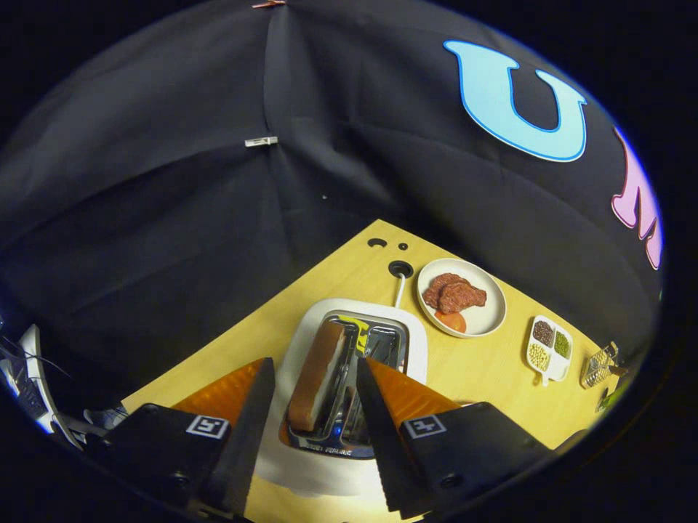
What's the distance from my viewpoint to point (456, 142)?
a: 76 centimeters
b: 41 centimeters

b

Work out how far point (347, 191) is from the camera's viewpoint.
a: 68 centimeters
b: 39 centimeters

a

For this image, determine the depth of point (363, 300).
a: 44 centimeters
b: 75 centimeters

a

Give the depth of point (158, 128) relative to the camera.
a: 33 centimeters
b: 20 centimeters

a

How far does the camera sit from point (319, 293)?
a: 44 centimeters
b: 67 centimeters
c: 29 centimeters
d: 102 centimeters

a

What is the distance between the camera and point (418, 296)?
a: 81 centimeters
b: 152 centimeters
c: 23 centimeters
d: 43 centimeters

d

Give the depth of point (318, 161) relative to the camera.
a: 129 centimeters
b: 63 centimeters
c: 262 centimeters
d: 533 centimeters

b

